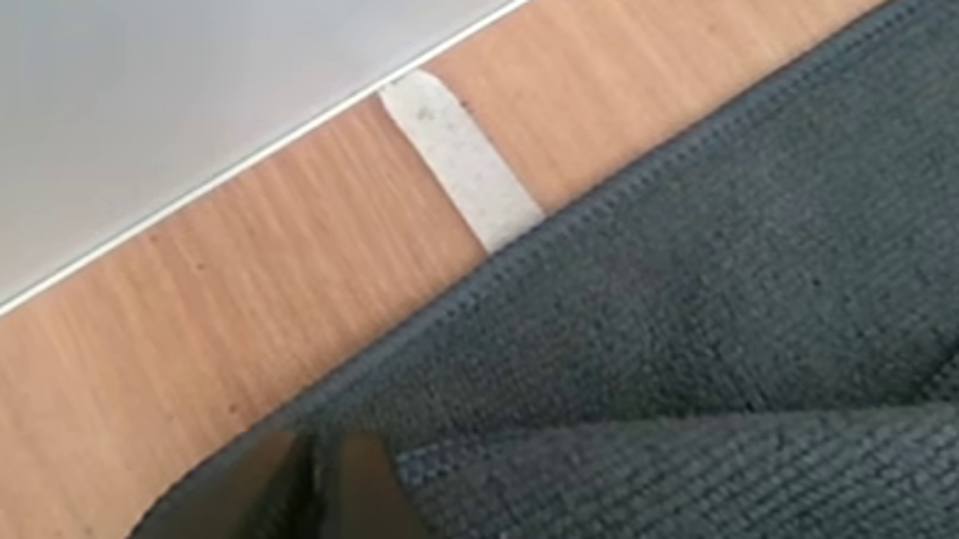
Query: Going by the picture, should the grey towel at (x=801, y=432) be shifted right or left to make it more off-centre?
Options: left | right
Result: right
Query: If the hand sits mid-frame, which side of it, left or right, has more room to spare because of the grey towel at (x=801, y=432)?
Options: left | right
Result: left
